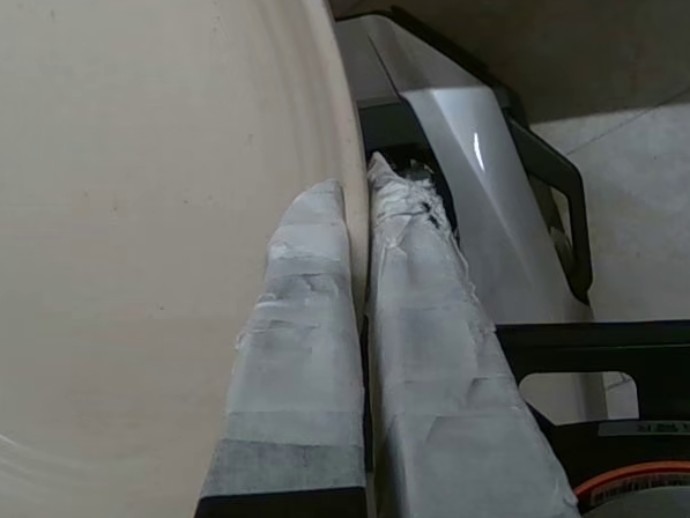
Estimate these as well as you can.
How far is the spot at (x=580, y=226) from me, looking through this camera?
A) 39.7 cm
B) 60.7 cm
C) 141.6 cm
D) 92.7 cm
D)
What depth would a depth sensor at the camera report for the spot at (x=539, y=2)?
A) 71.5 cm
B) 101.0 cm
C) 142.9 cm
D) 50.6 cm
B)
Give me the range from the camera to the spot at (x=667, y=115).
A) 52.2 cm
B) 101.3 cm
B)
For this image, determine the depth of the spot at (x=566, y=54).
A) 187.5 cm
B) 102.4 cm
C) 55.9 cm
B)
